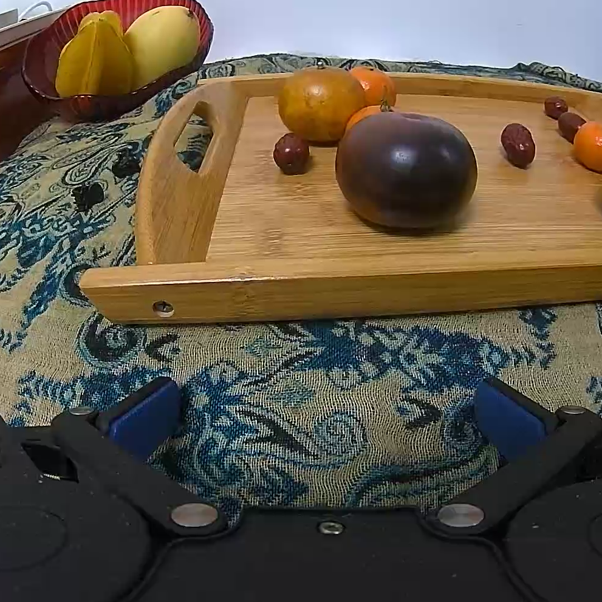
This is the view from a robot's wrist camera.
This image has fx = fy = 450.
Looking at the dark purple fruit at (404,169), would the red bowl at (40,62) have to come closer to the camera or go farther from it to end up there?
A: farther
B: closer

B

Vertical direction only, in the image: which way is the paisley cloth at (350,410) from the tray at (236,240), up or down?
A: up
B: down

B

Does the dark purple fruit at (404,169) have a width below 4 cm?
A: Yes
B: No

B

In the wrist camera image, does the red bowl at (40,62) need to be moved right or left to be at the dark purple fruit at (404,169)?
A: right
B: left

A

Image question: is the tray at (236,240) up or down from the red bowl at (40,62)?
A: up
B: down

B

